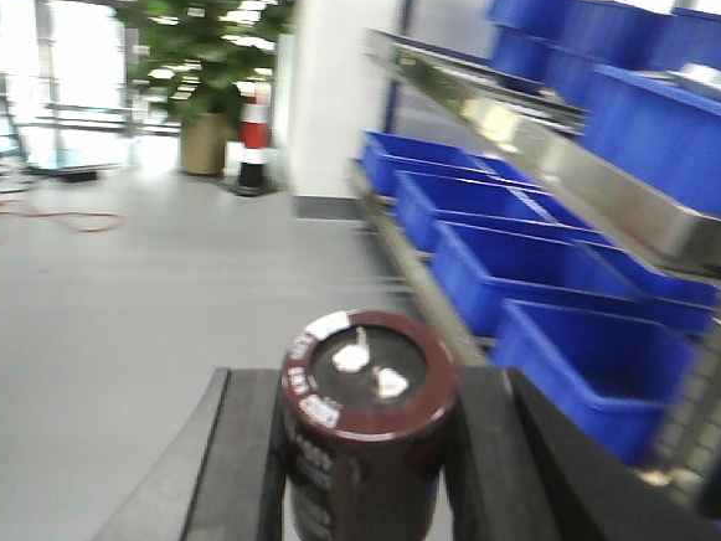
pixel (475, 189) to the cylindrical capacitor located at (360, 488) straight line: 2.03 m.
closer one (the shelf located at (528, 137), the cylindrical capacitor located at (360, 488)): The cylindrical capacitor.
sensor-to-pixel (475, 189) distance: 2.08 m.
pixel (397, 505) z distance from camera: 0.12 m.
